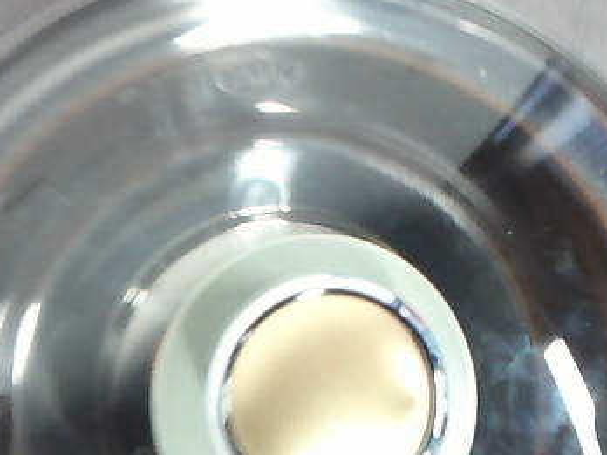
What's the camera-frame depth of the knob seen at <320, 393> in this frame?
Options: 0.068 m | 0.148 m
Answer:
0.148 m
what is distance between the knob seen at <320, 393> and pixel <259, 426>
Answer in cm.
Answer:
1.3 cm
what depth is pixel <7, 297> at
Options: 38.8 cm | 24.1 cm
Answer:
24.1 cm
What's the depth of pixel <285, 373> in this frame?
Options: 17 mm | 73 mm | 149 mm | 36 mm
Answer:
149 mm
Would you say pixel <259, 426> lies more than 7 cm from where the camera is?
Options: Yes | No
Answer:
Yes
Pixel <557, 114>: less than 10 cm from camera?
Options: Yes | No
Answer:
No
